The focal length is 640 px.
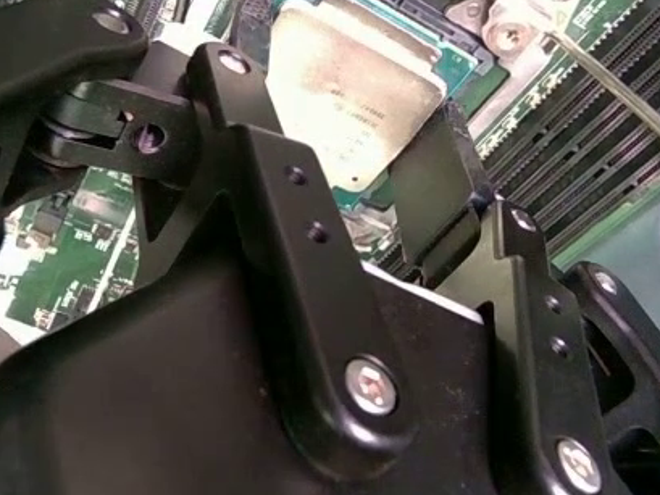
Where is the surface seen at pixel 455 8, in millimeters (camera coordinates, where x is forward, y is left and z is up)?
(133, -27, 51)

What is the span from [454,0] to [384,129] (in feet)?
0.11

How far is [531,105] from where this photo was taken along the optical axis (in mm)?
152

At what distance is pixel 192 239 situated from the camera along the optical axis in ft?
0.32

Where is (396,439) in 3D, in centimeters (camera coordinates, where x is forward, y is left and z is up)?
(6.6, -0.7, -1.9)

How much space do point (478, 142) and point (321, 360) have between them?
0.11 meters

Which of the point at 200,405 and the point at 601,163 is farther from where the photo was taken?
the point at 601,163

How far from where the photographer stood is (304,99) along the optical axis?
0.15 m

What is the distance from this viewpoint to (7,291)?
21.3 cm

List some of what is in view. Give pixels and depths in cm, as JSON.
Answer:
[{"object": "cpu", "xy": [347, 78], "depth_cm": 14.0}]

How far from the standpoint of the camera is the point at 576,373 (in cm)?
9.1

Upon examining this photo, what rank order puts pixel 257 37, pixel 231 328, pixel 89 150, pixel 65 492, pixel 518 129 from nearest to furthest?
pixel 65 492, pixel 231 328, pixel 89 150, pixel 257 37, pixel 518 129

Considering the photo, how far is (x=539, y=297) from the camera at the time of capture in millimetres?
103

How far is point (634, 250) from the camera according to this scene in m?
0.17

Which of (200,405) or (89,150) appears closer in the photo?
(200,405)

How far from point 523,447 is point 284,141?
0.05 m

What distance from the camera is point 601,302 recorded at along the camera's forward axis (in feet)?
0.40

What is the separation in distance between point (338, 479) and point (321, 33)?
0.09 metres
